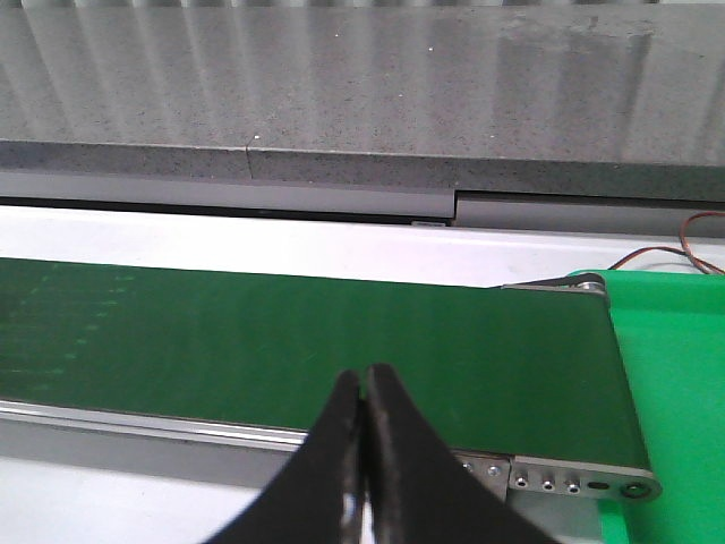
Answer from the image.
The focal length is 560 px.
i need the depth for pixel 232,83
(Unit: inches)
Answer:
30.0 inches.
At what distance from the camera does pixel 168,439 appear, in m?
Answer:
Its depth is about 0.367 metres.
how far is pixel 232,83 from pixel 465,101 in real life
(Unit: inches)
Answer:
Somewhere around 12.4 inches.
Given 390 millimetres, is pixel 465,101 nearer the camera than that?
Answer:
No
